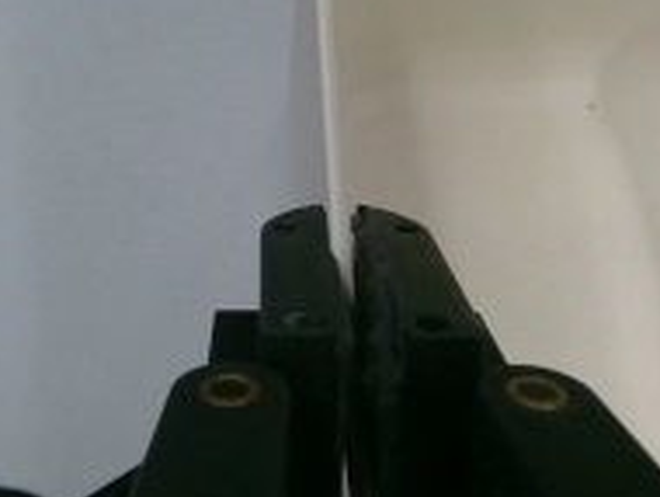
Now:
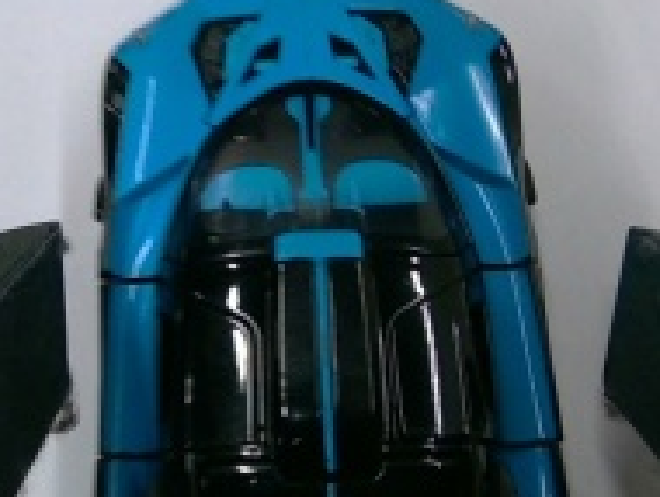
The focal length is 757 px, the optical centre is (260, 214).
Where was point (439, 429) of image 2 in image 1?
out of view
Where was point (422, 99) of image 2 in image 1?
out of view
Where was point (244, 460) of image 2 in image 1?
out of view
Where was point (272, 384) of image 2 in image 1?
out of view
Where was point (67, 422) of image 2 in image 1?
out of view
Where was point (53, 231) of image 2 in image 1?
out of view
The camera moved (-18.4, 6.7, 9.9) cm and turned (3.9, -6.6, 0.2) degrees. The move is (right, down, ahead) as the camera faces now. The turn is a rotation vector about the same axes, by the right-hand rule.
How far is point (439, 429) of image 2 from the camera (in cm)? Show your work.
In image 1: out of view, so can't triangulate
Depth by eye ≈ 7.8 cm
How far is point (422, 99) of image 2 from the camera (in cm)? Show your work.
In image 1: out of view, so can't triangulate
Depth by eye ≈ 11.8 cm
